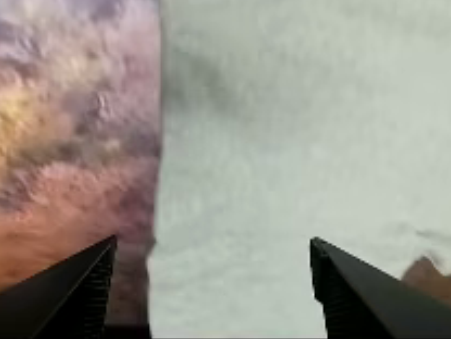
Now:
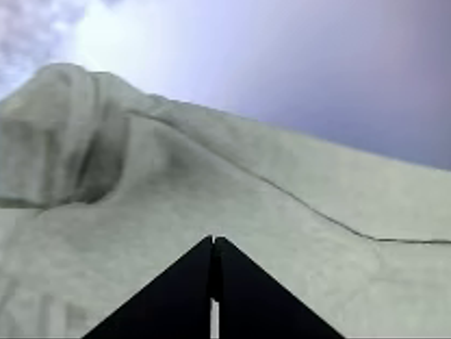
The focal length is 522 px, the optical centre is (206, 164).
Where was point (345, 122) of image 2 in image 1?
out of view
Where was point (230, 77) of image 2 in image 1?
out of view
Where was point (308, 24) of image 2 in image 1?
out of view
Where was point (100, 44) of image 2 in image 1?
out of view
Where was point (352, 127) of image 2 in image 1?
out of view
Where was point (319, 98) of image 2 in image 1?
out of view
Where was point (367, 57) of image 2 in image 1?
out of view
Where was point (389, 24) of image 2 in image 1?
out of view
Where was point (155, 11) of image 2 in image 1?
out of view
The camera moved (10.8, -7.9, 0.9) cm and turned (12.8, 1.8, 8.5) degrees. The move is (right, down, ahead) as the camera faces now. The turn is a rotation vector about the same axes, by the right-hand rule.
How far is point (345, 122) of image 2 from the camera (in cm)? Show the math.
In image 1: out of view, so can't triangulate
Depth ~ 36.2 cm
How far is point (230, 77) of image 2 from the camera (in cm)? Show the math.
In image 1: out of view, so can't triangulate
Depth ~ 31.9 cm
